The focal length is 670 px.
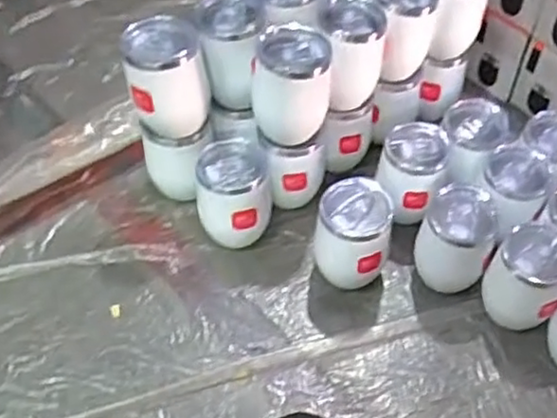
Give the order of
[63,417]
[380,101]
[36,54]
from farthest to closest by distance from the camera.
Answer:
[36,54] > [380,101] > [63,417]

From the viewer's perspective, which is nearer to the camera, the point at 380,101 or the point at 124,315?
the point at 124,315

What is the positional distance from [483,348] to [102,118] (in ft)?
1.815

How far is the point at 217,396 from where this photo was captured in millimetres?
702

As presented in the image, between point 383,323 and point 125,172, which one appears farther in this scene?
point 125,172

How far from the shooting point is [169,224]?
84.8 cm

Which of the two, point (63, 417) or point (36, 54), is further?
point (36, 54)

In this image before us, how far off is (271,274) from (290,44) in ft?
0.891

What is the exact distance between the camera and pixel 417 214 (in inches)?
31.00

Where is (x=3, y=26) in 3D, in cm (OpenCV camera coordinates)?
(-44.8, -30.0, 115.5)

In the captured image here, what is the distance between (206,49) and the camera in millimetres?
752

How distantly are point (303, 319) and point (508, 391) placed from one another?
0.240 m

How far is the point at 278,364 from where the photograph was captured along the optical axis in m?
0.723

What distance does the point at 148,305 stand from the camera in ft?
2.551

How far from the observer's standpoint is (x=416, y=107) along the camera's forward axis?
2.999ft

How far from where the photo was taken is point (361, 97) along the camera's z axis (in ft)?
2.666

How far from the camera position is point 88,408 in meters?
0.700

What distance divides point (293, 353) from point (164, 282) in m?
0.178

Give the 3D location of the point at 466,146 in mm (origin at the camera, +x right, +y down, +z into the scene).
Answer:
(235, -78, 814)

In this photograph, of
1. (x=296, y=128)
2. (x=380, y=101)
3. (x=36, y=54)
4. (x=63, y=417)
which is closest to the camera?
(x=63, y=417)

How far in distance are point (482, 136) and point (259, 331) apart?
371 millimetres

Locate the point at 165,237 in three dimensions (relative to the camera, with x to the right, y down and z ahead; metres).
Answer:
(-0.137, 0.035, 0.836)

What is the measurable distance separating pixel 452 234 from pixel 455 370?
0.152 metres
